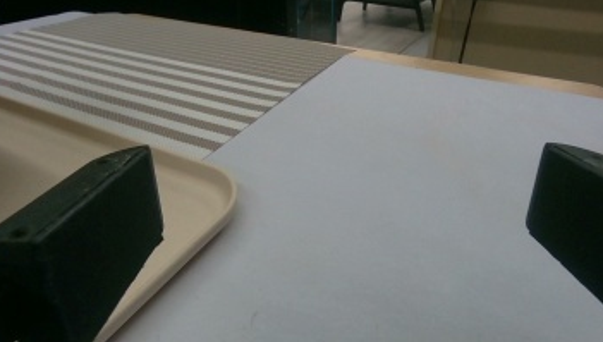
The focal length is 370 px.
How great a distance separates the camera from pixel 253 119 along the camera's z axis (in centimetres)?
31.2

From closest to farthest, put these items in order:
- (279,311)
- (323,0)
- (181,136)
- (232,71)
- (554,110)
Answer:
(279,311) → (181,136) → (554,110) → (232,71) → (323,0)

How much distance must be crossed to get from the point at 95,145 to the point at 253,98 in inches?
5.35

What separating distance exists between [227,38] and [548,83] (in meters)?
0.405

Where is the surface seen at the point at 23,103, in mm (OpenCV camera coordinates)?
(-227, -55, 312)

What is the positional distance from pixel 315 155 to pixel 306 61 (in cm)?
20.4

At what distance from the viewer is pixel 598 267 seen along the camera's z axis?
73 mm

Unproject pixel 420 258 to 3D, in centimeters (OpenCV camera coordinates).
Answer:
(5.9, 4.4, 18.5)

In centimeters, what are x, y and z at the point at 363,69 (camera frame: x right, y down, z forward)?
(6.8, -11.1, 40.6)

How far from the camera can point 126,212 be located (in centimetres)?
7.4

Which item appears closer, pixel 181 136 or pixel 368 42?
pixel 181 136

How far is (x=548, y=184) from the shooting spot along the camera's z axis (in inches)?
3.32

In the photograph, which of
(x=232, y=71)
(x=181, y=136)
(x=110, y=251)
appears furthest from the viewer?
(x=232, y=71)

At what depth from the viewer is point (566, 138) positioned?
278 mm

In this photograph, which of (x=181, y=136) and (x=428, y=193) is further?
(x=181, y=136)

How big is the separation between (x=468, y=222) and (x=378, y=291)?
0.237ft

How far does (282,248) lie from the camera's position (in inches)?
7.66

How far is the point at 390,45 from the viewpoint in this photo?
9.382ft

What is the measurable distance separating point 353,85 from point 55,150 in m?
0.257

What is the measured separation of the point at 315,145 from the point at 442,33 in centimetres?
137.3

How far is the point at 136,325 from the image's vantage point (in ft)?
0.525

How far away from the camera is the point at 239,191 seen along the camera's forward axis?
0.767ft
